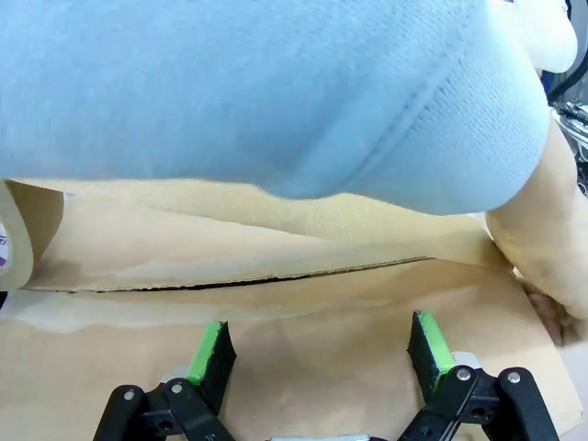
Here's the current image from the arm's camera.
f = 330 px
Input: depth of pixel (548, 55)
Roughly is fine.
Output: 14 inches
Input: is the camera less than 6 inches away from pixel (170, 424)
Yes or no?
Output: yes
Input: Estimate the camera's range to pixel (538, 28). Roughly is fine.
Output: 14 inches
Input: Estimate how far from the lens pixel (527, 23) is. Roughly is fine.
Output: 15 inches
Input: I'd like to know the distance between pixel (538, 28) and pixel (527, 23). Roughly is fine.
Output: 1 inch
